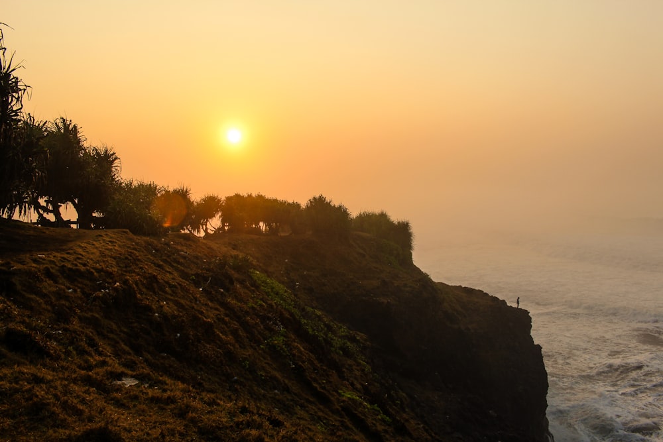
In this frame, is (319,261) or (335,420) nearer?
(335,420)

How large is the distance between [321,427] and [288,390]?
7.38ft

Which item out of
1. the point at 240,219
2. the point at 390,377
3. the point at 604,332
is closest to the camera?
the point at 390,377

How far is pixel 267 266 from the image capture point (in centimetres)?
3375

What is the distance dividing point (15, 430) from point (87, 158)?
22.3 m

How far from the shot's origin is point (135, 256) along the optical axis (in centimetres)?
2080

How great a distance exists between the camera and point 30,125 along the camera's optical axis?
2302 cm

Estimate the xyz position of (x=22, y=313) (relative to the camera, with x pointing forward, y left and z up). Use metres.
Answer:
(12.77, 8.49, -2.55)

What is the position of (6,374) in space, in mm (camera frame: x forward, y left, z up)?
(10430, 7307, -3456)

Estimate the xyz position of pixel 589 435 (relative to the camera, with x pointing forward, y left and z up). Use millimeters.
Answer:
(36438, -20272, -16863)

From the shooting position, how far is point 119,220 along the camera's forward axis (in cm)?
2808

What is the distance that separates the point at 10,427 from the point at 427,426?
20008 mm

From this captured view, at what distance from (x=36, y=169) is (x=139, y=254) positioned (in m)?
6.73

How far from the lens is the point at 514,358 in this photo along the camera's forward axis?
119ft

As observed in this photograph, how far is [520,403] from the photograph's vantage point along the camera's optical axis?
111 ft

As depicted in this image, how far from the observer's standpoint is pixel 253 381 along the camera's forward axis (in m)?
16.6

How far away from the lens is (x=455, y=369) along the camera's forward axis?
106 feet

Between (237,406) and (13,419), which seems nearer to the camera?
(13,419)

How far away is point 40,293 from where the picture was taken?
14062mm

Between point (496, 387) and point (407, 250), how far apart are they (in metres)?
26.8

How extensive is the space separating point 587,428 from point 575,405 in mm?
4218

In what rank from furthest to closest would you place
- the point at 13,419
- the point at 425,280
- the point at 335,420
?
the point at 425,280 > the point at 335,420 > the point at 13,419

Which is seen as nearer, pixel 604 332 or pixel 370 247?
pixel 370 247
